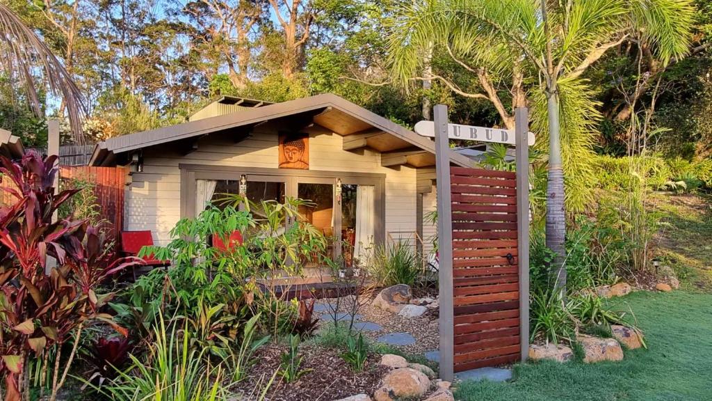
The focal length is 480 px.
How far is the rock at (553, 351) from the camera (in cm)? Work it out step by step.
Opposite edges: (528, 351), (573, 354)
True size ≈ 39.8 cm
Apparent size = √((573 - 528)² + (354 - 351)²) = 45 px
Distance from the camera = focal length · true size / apparent size = 480 · 39.8 / 45 = 424.5 cm
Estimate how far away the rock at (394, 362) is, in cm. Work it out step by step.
Opposite edges: (380, 359), (408, 364)
True size ≈ 21.9 cm
Apparent size = √((408 - 380)² + (364 - 359)²) = 28 px
Distance from the camera = focal length · true size / apparent size = 480 · 21.9 / 28 = 375.4 cm
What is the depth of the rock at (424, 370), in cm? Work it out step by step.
Opposite edges: (410, 363), (436, 377)
True size ≈ 23.4 cm
Apparent size = √((436 - 410)² + (377 - 363)²) = 30 px
Distance from the camera = focal length · true size / apparent size = 480 · 23.4 / 30 = 374.4 cm
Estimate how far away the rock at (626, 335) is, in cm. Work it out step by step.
Opposite edges: (612, 333), (643, 341)
True size ≈ 30.8 cm
Apparent size = √((643 - 612)² + (341 - 333)²) = 32 px
Distance from the camera = focal length · true size / apparent size = 480 · 30.8 / 32 = 462.0 cm
